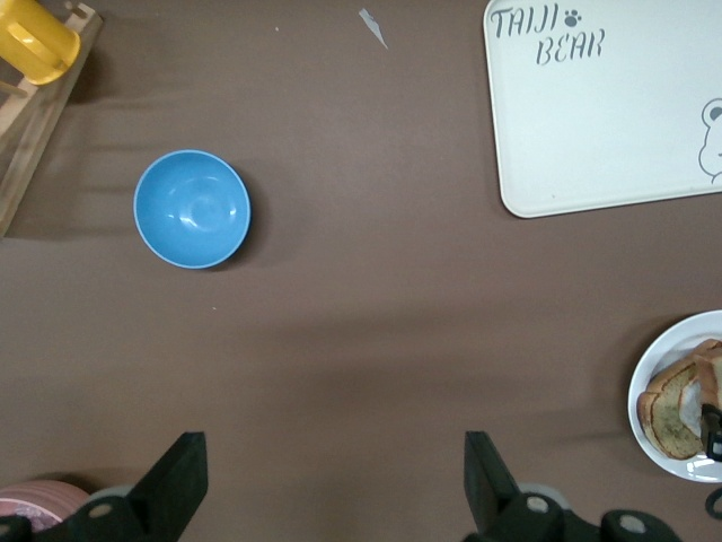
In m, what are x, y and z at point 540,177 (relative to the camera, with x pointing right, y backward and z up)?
(0.217, -0.537, 0.121)

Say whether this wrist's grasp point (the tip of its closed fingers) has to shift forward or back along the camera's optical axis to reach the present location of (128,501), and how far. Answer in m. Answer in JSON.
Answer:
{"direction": "back", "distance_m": 0.058}

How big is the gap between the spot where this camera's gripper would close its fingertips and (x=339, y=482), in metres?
0.477

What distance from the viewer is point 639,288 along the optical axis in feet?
1.811

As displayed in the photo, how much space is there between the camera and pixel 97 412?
1.917 feet

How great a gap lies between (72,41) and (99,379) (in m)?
0.415

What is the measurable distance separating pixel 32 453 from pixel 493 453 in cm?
70.1

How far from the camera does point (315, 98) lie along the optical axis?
1.749 ft

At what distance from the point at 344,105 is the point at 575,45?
0.940ft

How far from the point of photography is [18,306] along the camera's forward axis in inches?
22.44

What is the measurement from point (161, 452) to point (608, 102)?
0.731m

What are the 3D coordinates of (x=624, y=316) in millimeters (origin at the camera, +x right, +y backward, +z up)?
(334, -557, -52)

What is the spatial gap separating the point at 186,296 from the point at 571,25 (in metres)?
0.580

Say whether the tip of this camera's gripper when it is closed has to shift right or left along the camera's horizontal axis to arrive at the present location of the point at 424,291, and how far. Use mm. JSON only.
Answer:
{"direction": "right", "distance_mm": 87}

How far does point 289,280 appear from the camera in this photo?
1.833ft

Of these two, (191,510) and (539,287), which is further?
(539,287)

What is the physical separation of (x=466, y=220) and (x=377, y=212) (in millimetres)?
112

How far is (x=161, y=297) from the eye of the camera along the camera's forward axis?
564 mm

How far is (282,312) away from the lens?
564 millimetres

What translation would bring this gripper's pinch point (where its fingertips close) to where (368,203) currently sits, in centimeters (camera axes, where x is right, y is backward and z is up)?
(1.5, -38.2, 15.2)

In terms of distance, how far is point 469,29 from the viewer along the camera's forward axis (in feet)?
1.711

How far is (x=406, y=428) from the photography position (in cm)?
57.8

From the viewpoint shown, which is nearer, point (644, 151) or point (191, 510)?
point (191, 510)

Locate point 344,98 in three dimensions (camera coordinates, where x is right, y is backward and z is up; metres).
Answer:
(-0.024, -0.532, 0.217)
